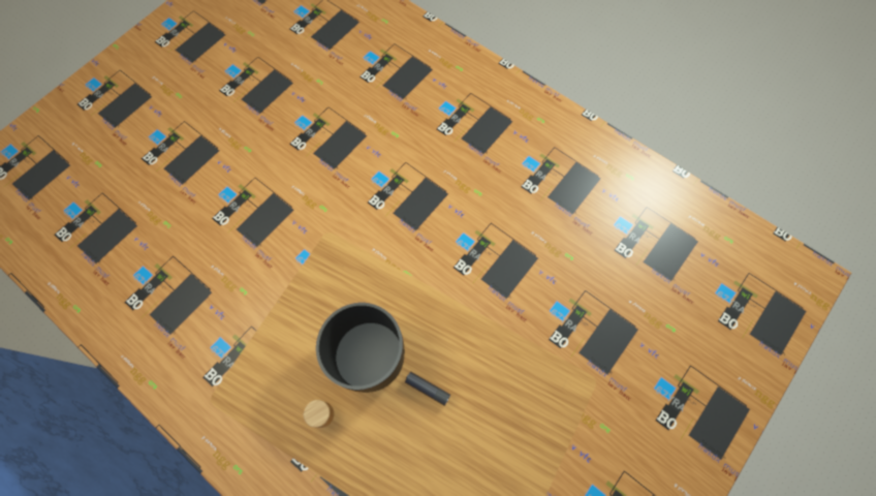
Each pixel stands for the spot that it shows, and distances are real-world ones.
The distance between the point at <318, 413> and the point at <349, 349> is 10.0 cm.
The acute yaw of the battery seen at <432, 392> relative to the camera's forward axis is 58 deg.
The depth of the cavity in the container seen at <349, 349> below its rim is 9.0 cm.
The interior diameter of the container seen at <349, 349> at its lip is 10.4 cm.
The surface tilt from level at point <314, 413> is 0 deg.
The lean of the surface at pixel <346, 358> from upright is 90 deg.
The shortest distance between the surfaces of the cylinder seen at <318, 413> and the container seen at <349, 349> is 3.1 cm.
